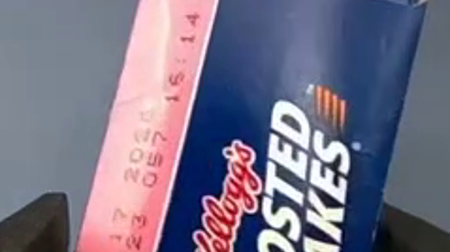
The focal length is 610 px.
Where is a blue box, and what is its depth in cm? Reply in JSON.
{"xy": [241, 237], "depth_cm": 8.4}
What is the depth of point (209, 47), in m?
0.088
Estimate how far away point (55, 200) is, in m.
0.103
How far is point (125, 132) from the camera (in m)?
0.090
